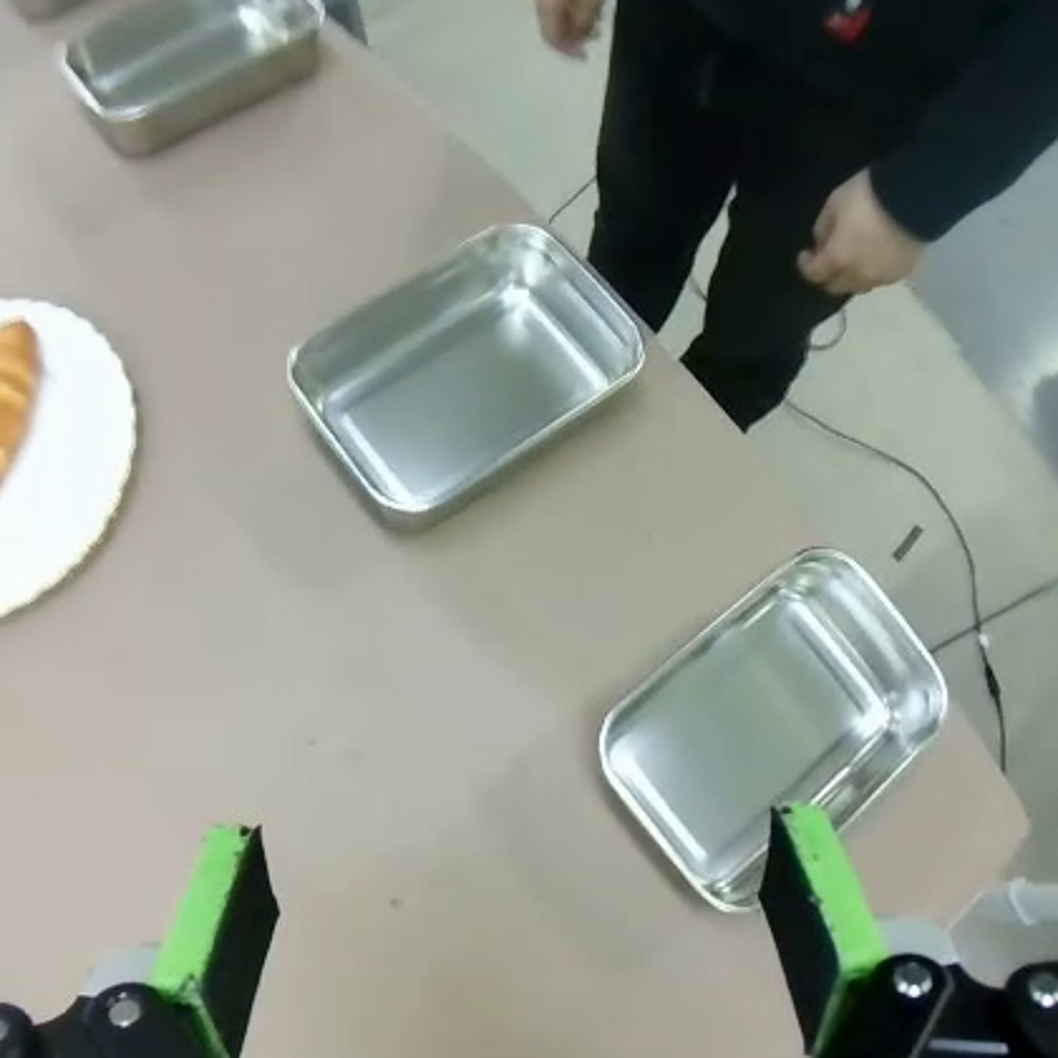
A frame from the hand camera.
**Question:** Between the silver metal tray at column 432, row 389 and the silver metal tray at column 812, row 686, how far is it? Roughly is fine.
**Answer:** 289 mm.

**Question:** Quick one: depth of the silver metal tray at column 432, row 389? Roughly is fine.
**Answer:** 546 mm.

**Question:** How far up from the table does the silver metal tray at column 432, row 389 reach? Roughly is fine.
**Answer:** 43 mm.

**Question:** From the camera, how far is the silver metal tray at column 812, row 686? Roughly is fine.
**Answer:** 506 mm.

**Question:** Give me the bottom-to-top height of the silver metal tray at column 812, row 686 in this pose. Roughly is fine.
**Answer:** 49 mm.

